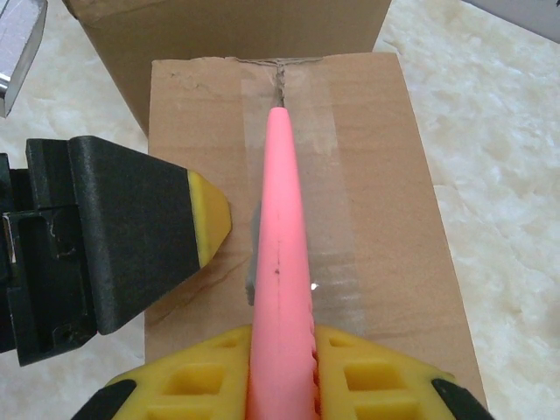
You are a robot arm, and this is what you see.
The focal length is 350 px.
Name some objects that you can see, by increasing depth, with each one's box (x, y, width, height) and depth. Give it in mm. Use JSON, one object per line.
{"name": "brown cardboard box", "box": [145, 53, 340, 349], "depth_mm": 151}
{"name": "brown cardboard box", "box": [64, 0, 326, 131], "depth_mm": 194}

